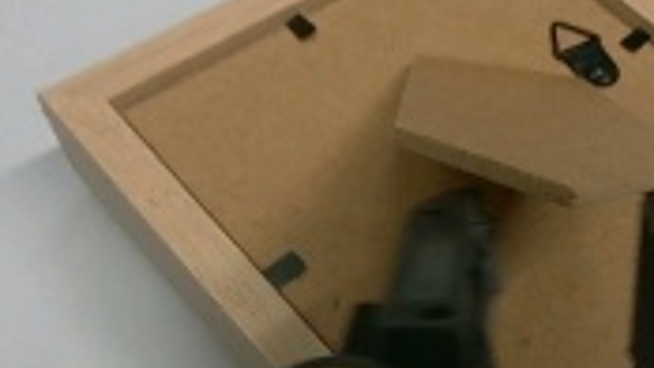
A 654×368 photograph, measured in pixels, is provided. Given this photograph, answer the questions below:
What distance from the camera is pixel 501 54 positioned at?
174 mm

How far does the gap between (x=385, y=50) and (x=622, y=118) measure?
52mm

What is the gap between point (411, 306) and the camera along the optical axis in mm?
81

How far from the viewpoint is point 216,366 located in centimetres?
16.5

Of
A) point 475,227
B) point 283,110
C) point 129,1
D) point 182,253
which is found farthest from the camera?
point 129,1

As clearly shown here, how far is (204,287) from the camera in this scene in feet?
0.464

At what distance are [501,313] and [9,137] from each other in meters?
0.120

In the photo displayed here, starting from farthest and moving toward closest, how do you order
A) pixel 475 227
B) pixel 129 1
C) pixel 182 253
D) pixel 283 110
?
pixel 129 1 > pixel 283 110 > pixel 182 253 > pixel 475 227

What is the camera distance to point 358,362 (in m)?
0.076

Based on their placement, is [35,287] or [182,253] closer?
[182,253]

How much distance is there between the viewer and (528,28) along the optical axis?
17.8cm

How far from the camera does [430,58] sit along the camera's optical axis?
17.1cm

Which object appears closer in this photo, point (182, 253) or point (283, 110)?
point (182, 253)

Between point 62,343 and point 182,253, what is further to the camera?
point 62,343

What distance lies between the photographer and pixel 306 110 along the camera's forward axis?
166mm

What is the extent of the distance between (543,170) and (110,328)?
104 millimetres

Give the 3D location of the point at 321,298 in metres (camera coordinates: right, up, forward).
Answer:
(0.000, -0.020, 0.142)

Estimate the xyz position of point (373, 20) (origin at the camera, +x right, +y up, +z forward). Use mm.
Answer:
(11, 35, 180)

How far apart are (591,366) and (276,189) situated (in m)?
0.066

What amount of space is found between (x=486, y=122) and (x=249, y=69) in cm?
5.8

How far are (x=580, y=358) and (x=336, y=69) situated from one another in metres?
0.077

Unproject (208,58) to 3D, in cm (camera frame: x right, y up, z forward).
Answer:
(-2.2, 2.5, 17.2)

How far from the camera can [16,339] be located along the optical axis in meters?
0.170
